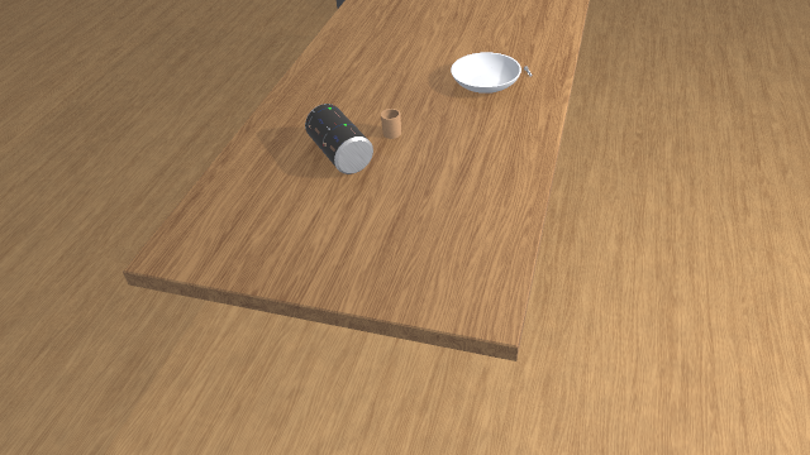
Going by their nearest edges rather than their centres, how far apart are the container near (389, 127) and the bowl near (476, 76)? about 5.7 inches
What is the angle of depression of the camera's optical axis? about 42 degrees
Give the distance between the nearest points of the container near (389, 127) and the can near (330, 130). about 2.0 inches
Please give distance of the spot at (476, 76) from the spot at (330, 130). about 13.8 inches
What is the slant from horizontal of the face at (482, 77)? about 2 degrees
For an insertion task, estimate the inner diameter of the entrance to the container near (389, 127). about 1.1 inches
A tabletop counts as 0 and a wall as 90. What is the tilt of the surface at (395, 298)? about 0 degrees
